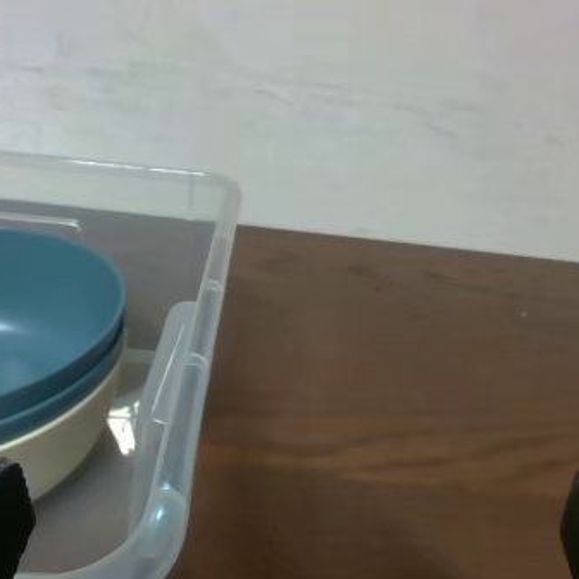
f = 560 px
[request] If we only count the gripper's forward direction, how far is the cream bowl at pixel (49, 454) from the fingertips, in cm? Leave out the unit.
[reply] 12.5
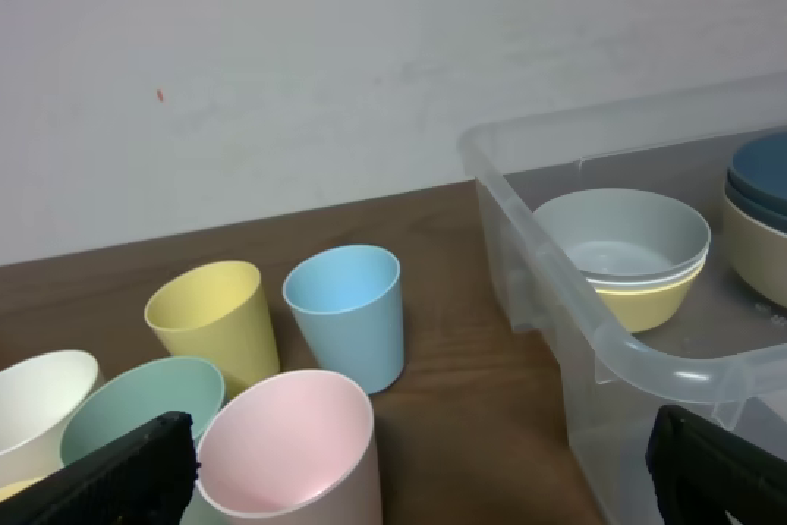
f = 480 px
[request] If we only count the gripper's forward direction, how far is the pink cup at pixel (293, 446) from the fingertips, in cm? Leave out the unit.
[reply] 10.7
